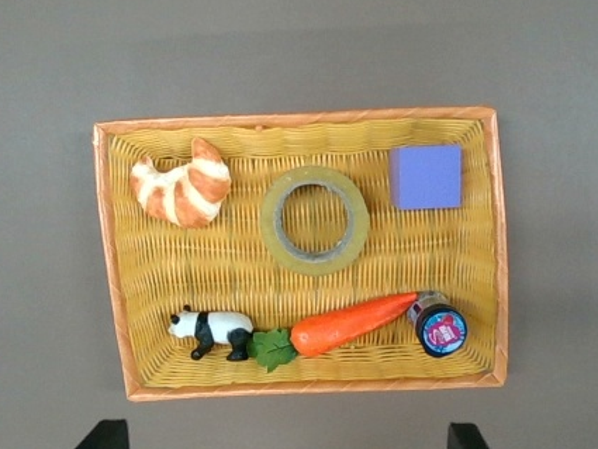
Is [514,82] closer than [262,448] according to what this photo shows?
Yes

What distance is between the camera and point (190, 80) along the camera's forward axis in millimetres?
598

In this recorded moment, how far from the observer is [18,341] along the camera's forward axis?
62.7 centimetres

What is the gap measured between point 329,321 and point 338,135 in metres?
0.196

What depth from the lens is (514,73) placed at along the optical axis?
1.919 feet

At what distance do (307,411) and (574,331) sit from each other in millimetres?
321

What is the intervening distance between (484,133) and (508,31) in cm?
13.2

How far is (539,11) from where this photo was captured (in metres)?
0.579

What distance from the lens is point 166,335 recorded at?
1.995 feet

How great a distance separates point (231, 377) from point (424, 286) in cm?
23.2

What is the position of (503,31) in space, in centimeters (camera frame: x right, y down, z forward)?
(21.9, -20.6, 58.2)

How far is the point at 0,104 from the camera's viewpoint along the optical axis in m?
0.607

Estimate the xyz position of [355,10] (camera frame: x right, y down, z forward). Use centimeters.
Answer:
(6.0, -22.7, 58.6)

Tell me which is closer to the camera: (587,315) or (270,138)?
(270,138)

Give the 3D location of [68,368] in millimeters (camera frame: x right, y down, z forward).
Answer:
(-265, 165, 628)

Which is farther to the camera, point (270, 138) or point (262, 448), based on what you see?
point (262, 448)

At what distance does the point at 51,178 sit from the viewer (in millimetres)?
611

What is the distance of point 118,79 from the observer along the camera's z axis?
1.970ft

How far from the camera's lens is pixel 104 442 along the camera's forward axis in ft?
0.444

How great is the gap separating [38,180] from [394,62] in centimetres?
40.9

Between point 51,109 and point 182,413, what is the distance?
1.209 feet
